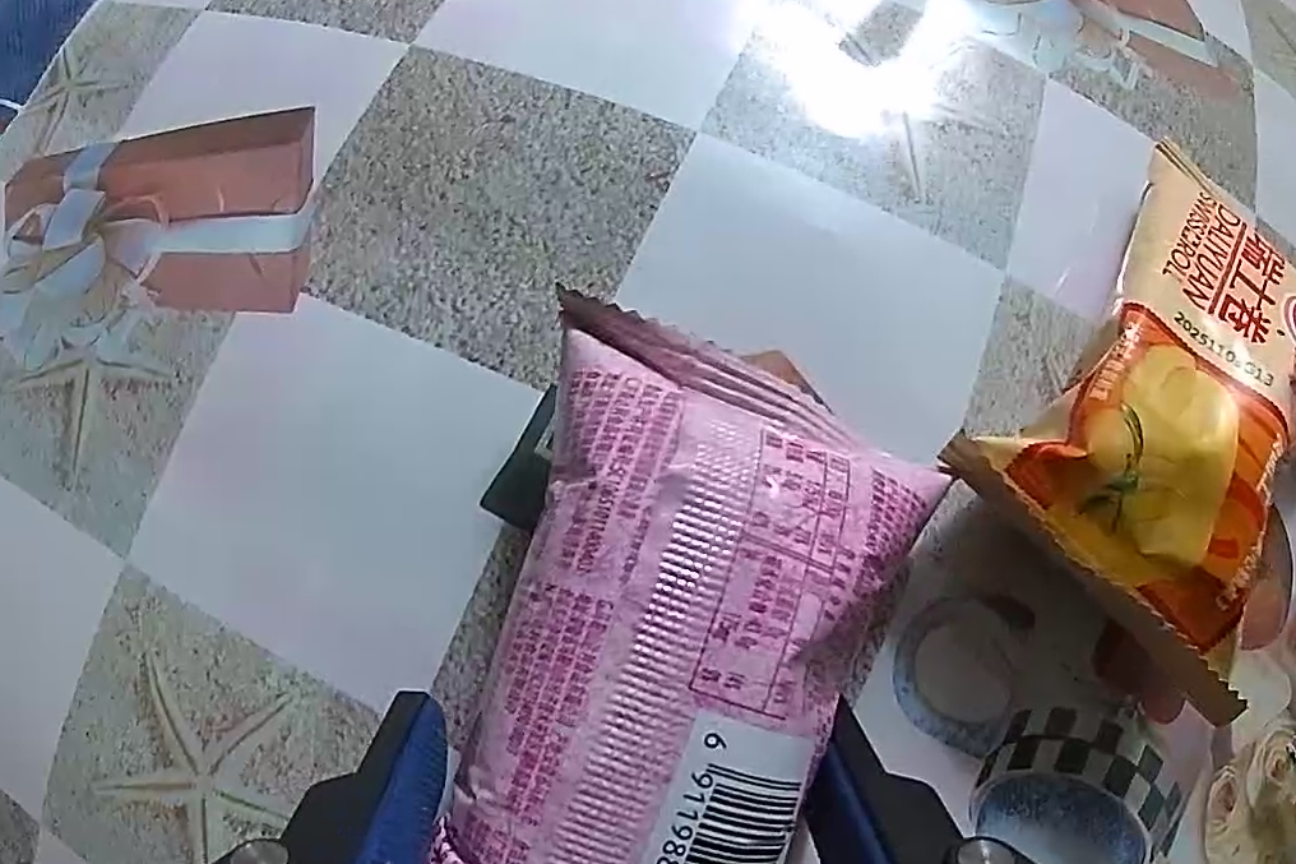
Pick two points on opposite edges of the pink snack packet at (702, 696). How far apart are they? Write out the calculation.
Physical size ≈ 4.2 cm
Edges: (504, 628), (824, 739)
Apparent size = √((824 − 504)² + (739 − 628)²) = 339 px
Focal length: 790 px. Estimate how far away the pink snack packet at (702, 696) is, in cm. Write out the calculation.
Depth = focal length × physical size ÷ apparent size = 790 × 4.2 ÷ 339 = 9.8 cm
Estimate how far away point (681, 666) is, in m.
0.090
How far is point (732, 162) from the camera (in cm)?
13.9
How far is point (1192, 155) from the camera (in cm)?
13.9
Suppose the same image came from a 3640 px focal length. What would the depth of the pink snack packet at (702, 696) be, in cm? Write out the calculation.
Depth = focal length × physical size ÷ apparent size = 3640 × 4.2 ÷ 339 = 45.1 cm
